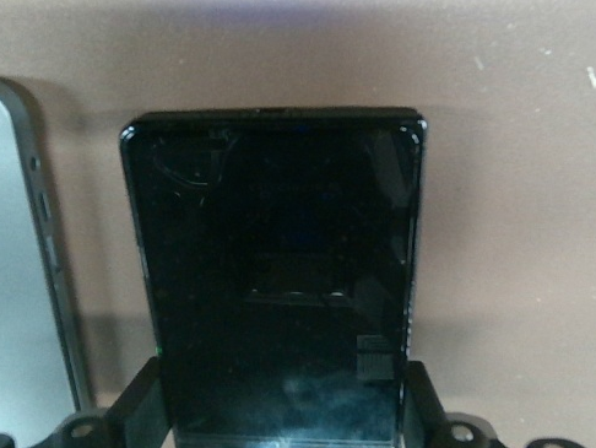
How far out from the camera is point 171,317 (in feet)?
0.413

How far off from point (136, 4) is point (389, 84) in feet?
0.211

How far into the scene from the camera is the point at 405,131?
0.102 meters

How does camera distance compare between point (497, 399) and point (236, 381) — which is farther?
point (497, 399)

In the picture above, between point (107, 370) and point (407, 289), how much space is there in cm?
10.5

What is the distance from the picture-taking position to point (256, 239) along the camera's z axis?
115 millimetres

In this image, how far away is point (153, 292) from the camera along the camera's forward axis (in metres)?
0.124

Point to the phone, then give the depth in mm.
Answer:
(276, 279), 119 mm

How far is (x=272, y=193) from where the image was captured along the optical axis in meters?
0.110

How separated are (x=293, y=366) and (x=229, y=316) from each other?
0.073 ft

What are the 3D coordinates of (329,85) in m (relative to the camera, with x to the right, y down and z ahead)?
(0.008, -0.035, 0.119)

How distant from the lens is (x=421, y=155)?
0.342 ft

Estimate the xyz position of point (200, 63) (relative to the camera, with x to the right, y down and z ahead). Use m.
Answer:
(-0.024, -0.040, 0.118)

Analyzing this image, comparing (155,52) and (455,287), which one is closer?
(155,52)

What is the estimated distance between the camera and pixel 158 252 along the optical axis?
118 millimetres

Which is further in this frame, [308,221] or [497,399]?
[497,399]

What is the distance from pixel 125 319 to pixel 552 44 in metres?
0.144

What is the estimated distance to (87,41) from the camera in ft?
0.385
